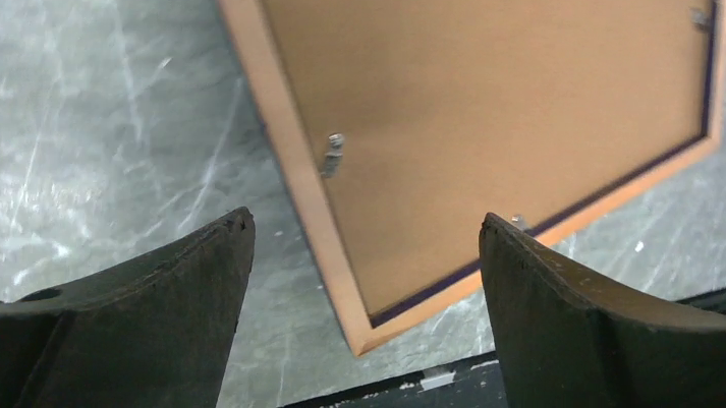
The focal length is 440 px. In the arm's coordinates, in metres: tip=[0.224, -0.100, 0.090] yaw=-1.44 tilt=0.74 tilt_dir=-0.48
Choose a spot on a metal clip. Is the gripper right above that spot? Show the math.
Metal clip: pixel (336, 138)
Where the gripper would land: (306, 165)
Error right in the image: about 0.018 m
Error up in the image: about 0.009 m
Image right, in the arm's axes = (cos(yaw), sin(yaw)) = (cos(-1.44), sin(-1.44)) = (0.130, -0.991)
Image up, in the arm's axes = (-sin(yaw), cos(yaw)) = (0.991, 0.130)
Move = error right * image right + error up * image up = 0.018 * (0.130, -0.991) + 0.009 * (0.991, 0.130) = (0.011, -0.017) m
Target = tip + move = (0.224, -0.100) + (0.011, -0.017) = (0.235, -0.117) m
Length of the move = sqrt(0.011^2 + (-0.017)^2) = 0.02025 m
Lined up (within 0.02 m)? 0.02025 >= 0.02, so no
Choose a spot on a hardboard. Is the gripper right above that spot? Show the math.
Hardboard: pixel (492, 46)
Where the gripper would land: (306, 165)
Error right in the image: about 0.109 m
Error up in the image: about 0.053 m
Image right, in the arm's axes = (cos(yaw), sin(yaw)) = (cos(-1.44), sin(-1.44)) = (0.130, -0.991)
Image up, in the arm's axes = (-sin(yaw), cos(yaw)) = (0.991, 0.130)
Move = error right * image right + error up * image up = 0.109 * (0.130, -0.991) + 0.053 * (0.991, 0.130) = (0.067, -0.101) m
Target = tip + move = (0.224, -0.100) + (0.067, -0.101) = (0.291, -0.201) m
Length of the move = sqrt(0.067^2 + (-0.101)^2) = 0.121 m
Lined up (within 0.02 m)? 0.121 >= 0.02, so no
